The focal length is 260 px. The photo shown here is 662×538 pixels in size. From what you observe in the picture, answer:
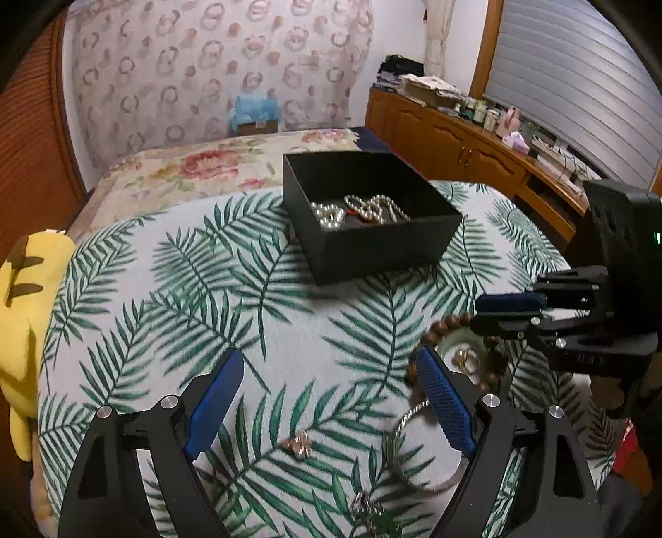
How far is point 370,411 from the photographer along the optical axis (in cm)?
14.2

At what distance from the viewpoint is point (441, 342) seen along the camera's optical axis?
6.71 inches

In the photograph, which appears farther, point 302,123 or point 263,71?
point 302,123

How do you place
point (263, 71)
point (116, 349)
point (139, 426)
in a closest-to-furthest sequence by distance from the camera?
point (139, 426), point (116, 349), point (263, 71)

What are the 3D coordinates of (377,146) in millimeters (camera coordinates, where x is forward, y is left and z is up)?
(1155, -239, 690)

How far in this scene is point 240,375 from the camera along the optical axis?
0.364ft

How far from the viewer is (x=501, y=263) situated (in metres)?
0.249

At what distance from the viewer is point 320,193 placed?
0.265m

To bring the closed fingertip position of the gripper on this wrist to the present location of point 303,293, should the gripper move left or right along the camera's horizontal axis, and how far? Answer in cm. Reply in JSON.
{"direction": "left", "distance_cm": 2.0}

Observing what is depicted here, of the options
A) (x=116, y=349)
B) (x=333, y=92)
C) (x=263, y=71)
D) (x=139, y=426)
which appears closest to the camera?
(x=139, y=426)

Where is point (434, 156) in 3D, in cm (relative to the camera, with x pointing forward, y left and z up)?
(141.6, -67.7, 81.6)

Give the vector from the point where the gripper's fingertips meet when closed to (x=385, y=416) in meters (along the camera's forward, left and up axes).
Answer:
(0.009, -0.034, -0.049)

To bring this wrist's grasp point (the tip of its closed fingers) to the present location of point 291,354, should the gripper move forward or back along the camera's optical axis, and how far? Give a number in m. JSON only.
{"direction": "forward", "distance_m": 0.031}

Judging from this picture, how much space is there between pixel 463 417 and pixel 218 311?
0.166 m

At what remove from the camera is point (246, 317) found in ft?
0.569

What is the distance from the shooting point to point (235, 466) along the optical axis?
0.109m

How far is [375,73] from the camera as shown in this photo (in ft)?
5.285

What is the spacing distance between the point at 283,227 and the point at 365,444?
0.643 ft

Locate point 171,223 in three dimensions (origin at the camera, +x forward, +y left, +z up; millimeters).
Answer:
(226, 169, 62)

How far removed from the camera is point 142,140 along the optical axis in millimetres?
1288

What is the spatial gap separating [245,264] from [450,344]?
6.91 inches

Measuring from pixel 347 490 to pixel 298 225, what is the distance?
203 millimetres

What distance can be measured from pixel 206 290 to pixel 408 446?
0.181m

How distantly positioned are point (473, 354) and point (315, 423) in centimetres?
12.7

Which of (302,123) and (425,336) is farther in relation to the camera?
(302,123)

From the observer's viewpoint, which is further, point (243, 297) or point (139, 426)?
point (243, 297)

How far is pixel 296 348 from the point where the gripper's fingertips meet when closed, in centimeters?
4.1
